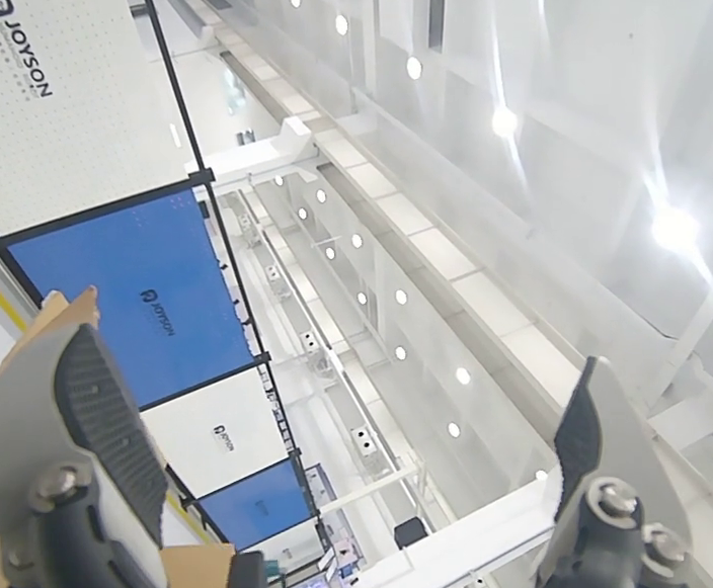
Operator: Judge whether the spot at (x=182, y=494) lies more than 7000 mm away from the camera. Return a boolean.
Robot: false
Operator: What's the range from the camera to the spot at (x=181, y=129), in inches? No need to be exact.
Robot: approx. 95 in
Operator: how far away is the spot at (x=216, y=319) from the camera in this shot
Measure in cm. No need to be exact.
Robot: approx. 314 cm
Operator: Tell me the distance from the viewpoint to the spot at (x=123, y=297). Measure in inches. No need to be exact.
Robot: approx. 108 in
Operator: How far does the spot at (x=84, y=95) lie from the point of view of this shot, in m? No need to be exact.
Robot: approx. 2.09 m
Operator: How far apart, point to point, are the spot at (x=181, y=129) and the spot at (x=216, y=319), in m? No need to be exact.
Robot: approx. 1.22 m
